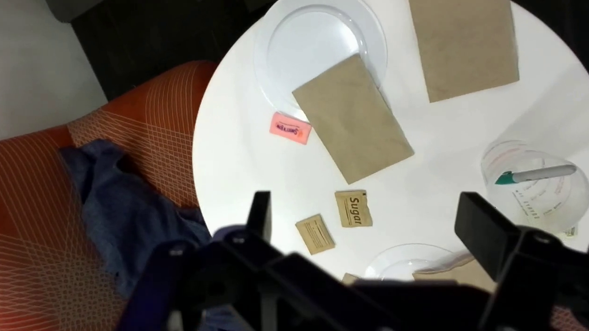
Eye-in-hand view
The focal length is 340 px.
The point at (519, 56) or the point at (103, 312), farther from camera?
the point at (103, 312)
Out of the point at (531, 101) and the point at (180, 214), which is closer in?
the point at (531, 101)
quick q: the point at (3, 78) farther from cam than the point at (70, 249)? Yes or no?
yes
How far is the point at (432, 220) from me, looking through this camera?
20.0 inches
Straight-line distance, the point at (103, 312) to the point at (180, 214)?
13.1 inches
